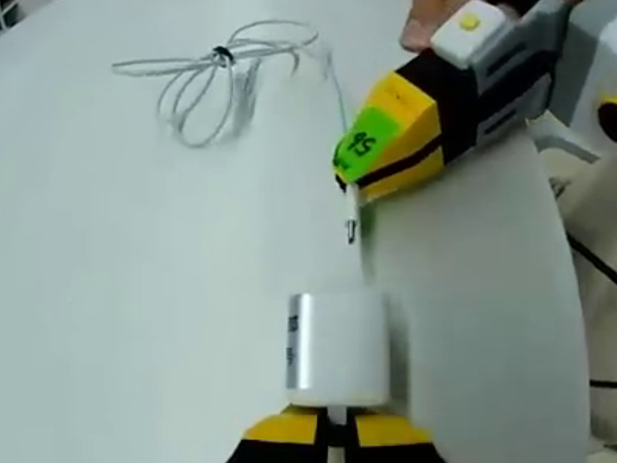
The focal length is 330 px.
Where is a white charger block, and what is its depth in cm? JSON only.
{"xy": [338, 330], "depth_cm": 9.8}
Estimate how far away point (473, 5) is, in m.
0.100
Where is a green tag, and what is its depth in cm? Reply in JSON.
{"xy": [372, 132], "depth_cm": 12.4}
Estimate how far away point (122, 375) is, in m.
0.130
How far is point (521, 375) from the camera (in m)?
0.129
